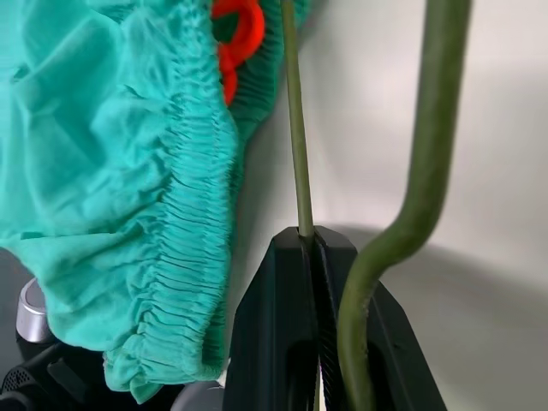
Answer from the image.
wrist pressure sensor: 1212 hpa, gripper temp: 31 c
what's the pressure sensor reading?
1212 hpa
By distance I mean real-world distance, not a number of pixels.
Could you work out the distance between the point at column 342, row 40 and the point at column 263, row 97? A rough figure will do. Tell me briefly.
Roughly 28mm.
Give the 3D distance separating the point at column 333, row 314 and the waistband at column 185, row 214. A rough figure will do. Tell me briefly.
About 53mm apart.
Let me know the depth of the point at column 157, row 80. A rough figure will do. Tell me briefly.
Looks like 91mm.
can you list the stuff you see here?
there's teal gathered fabric, a red-orange loop, a thin and a thick olive green cord or rod, a black gripper, a silver and black object and a white surface.
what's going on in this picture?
a black gripper is up against a white surface with olive green cords or rods near its jaws and some bunched-up teal fabric to the left.
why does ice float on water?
ice is less dense than liquid water because its molecules spread out when it freezes.
Please give distance of the point at column 157, row 80 from the point at column 117, row 285. A rough figure will do. Tell me briefly.
Looks like 62mm.
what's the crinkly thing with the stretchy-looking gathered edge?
it's a piece of teal cloth, maybe a garment, with a gathered elastic band.
